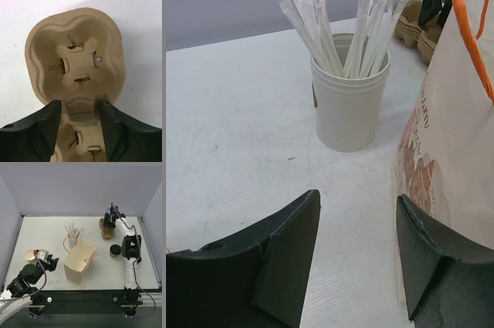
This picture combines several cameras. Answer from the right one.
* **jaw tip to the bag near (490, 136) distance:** 3.2 in
